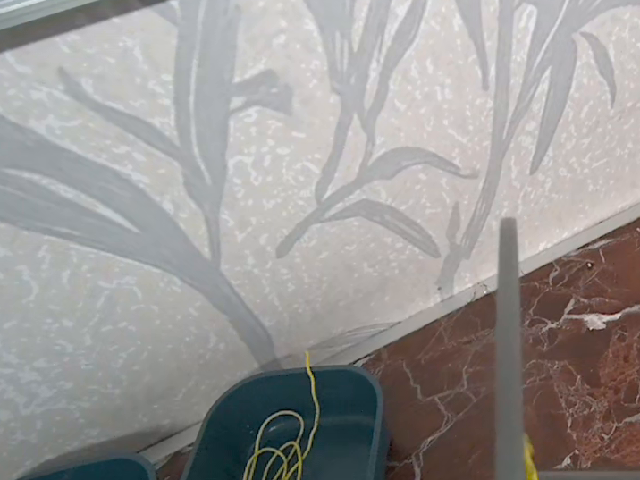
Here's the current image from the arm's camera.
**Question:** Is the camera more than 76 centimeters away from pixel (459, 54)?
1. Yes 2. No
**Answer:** 2

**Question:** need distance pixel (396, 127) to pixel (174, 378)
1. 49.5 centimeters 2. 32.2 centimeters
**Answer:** 2

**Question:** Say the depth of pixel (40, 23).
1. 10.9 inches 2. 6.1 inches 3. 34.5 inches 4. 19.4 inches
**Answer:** 4

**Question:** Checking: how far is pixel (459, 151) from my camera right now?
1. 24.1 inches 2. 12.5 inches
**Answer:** 1

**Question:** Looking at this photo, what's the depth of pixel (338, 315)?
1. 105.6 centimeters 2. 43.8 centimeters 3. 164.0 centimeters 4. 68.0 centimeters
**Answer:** 4

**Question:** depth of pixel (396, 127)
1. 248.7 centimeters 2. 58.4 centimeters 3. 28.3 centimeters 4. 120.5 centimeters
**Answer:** 2

